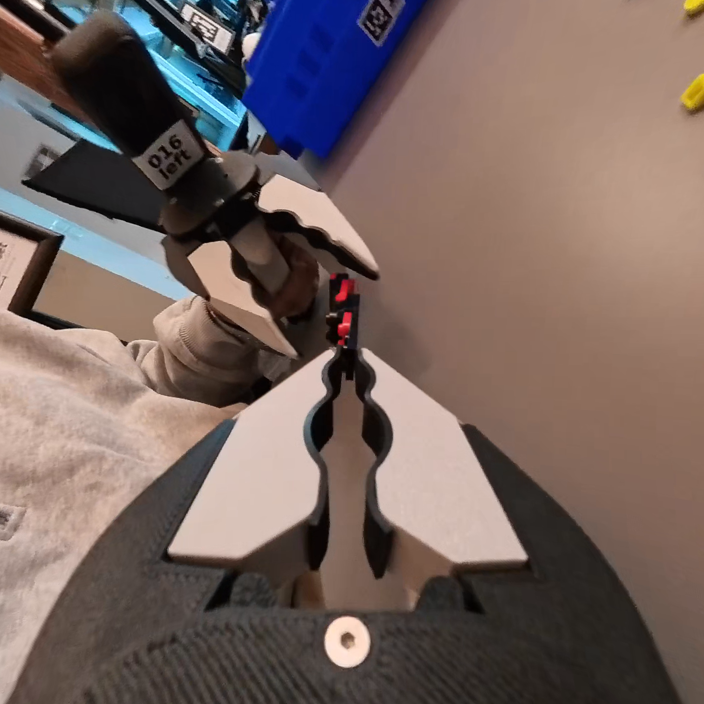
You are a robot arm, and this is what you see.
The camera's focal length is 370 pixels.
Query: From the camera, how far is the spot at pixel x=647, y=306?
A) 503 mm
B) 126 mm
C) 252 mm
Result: B) 126 mm
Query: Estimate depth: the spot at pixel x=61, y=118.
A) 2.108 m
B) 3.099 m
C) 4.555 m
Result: C) 4.555 m
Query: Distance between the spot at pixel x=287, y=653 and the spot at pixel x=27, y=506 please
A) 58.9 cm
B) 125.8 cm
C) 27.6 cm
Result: C) 27.6 cm
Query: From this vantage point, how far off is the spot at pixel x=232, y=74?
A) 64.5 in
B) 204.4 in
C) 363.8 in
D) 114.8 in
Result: A) 64.5 in
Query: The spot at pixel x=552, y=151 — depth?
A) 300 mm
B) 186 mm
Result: B) 186 mm
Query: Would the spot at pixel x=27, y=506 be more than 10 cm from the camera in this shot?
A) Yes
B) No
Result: A) Yes
